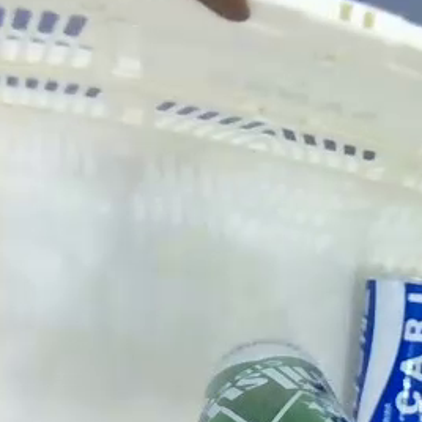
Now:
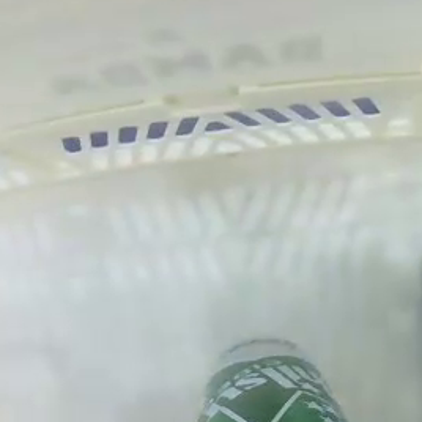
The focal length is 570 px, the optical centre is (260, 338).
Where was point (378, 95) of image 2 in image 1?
[380, 152]
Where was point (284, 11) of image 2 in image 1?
[374, 98]
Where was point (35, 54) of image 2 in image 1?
[228, 58]
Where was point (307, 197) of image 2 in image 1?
[295, 198]
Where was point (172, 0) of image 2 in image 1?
[329, 72]
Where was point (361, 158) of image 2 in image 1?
[340, 183]
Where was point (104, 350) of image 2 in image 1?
[110, 261]
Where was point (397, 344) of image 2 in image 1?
[325, 319]
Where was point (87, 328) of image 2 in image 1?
[102, 241]
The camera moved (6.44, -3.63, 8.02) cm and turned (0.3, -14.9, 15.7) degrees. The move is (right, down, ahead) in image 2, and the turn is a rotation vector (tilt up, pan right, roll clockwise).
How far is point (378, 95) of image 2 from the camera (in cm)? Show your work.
Match in image 1: (380, 152)
Lens distortion: too large to triangulate
Estimated depth: about 18.0 cm
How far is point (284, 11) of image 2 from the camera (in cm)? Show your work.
Match in image 1: (374, 98)
Lens distortion: too large to triangulate
Estimated depth: about 11.3 cm
